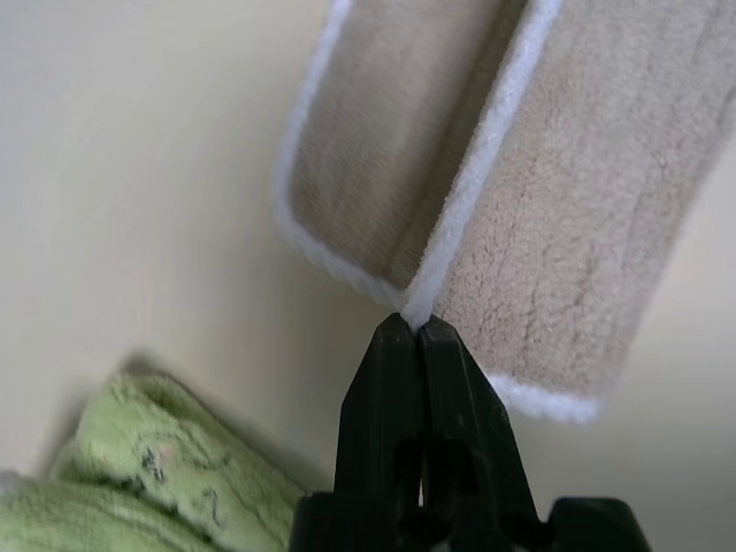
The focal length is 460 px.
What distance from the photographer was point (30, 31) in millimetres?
211

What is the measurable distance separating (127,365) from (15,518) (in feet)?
0.233

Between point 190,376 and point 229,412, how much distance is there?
25 millimetres

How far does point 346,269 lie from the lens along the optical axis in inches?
7.59

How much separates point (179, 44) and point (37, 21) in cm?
7.5

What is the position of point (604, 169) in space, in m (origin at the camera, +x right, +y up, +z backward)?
(0.079, 0.037, -0.151)

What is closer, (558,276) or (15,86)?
(558,276)

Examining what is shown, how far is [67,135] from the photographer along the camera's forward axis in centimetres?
21.3

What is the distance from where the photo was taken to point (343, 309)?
0.641 ft

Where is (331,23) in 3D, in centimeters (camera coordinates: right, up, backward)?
(-1.5, 10.5, -18.3)

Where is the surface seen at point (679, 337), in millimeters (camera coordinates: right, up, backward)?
(119, -22, -171)

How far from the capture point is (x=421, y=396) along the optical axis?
8.6cm

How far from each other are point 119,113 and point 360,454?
20.4 centimetres

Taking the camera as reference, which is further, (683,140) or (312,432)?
(312,432)

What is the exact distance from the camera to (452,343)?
3.83 inches

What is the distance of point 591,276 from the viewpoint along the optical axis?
0.507 ft

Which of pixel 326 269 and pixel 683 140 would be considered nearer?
pixel 683 140

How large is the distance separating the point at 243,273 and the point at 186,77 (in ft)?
0.296

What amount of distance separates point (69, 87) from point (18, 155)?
1.72 inches

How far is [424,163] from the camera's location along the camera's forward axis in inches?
7.06

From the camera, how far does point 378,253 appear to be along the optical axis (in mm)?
188
